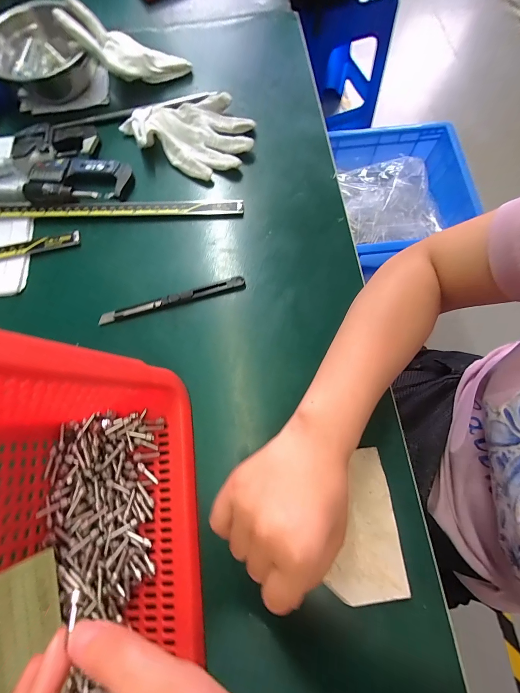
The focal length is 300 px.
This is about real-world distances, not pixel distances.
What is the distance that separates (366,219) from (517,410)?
0.53 meters

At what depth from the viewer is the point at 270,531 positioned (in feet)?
0.57

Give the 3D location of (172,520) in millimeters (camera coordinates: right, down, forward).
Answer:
(-72, 143, 244)

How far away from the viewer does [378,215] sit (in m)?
0.65

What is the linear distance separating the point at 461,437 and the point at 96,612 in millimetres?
359

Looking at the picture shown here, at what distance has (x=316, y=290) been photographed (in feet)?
0.99

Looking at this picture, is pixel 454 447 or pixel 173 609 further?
pixel 454 447

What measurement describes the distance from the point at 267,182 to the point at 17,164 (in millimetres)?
282

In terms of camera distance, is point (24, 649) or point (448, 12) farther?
point (448, 12)

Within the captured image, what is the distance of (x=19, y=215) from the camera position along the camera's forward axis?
32.7cm

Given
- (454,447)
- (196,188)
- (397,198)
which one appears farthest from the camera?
(397,198)

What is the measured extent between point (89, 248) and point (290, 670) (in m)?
0.43

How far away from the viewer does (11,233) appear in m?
0.33

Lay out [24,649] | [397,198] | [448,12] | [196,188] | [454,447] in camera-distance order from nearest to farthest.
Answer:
[24,649] → [454,447] → [196,188] → [397,198] → [448,12]

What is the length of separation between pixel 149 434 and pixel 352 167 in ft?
2.29

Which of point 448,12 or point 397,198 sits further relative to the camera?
point 448,12

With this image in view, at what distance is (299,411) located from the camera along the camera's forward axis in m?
0.23

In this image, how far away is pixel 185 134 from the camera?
35.0cm

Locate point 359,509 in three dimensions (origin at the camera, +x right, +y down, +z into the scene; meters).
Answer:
(0.082, 0.135, 0.245)

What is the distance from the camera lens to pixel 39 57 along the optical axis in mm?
354

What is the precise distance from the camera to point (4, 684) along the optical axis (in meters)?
0.19

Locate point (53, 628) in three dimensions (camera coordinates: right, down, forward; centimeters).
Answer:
(-14.9, 20.3, 21.3)

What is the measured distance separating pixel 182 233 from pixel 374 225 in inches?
18.38
